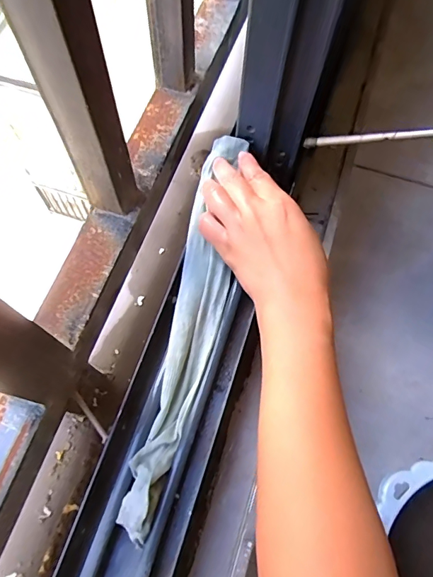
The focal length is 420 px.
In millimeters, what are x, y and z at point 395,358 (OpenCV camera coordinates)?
(227, 88, 528)

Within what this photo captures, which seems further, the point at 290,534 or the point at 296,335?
the point at 296,335

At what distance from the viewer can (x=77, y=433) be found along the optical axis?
363 millimetres

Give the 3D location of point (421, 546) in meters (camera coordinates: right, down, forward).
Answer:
(0.210, 0.265, 0.427)

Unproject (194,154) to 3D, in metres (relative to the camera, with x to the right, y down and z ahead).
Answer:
(-0.025, -0.151, 0.468)

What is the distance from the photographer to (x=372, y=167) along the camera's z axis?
2.046ft

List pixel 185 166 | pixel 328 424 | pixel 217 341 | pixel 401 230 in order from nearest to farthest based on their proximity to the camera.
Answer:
pixel 328 424
pixel 217 341
pixel 185 166
pixel 401 230

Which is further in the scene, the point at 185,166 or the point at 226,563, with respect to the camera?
the point at 185,166

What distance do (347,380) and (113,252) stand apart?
341mm

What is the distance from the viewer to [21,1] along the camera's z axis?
0.178 meters

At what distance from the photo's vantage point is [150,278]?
418 millimetres

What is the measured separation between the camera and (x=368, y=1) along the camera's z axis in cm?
55.4

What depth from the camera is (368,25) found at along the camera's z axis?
54.8cm

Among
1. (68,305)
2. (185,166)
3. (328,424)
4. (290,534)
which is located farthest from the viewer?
(185,166)

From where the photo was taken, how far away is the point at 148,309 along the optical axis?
0.407 m

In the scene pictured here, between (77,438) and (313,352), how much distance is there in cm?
22.4

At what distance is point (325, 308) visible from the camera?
0.291m

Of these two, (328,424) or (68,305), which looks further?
(68,305)

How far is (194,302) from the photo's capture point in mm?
336

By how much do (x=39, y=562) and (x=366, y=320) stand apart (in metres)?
0.435

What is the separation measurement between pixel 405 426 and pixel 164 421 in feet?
1.072

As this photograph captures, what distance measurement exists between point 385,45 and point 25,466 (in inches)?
32.40

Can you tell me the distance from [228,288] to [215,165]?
0.109 m
